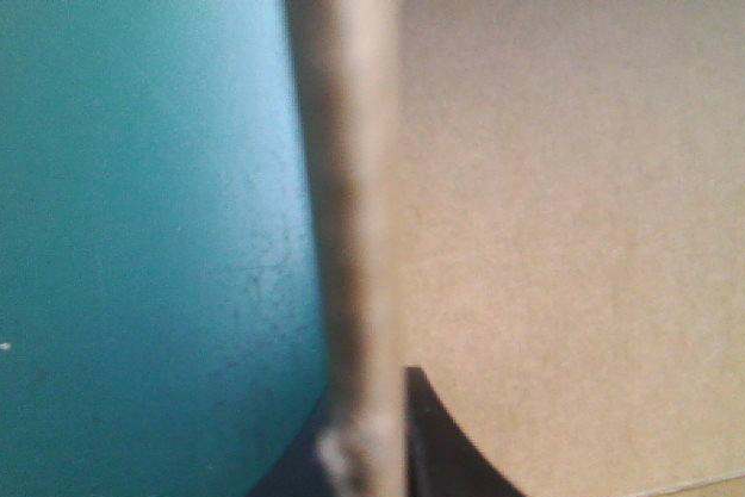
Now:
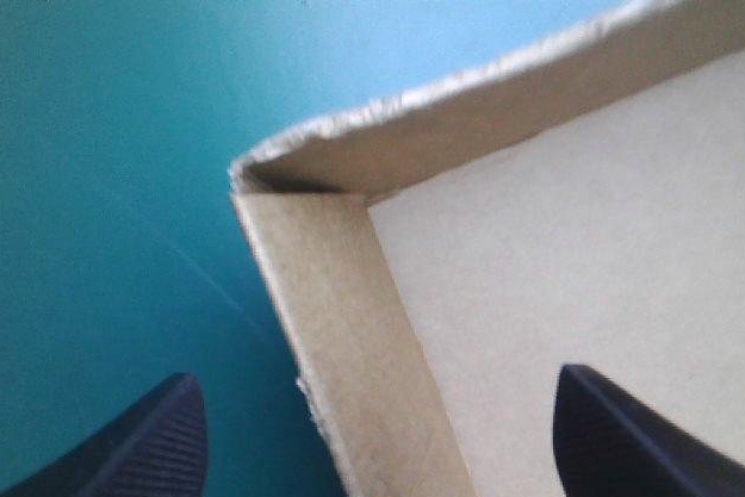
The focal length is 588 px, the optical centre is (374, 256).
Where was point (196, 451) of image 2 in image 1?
on the gripper
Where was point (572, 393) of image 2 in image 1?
on the gripper
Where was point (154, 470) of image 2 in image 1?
on the gripper
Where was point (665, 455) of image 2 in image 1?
on the gripper
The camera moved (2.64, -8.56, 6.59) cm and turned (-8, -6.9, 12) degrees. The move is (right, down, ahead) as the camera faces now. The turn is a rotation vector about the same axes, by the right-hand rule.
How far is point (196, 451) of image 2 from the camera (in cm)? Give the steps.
In image 1: it moves with the camera, so can't triangulate
Depth ≈ 11.2 cm
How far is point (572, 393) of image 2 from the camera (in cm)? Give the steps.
In image 1: it moves with the camera, so can't triangulate
Depth ≈ 10.8 cm
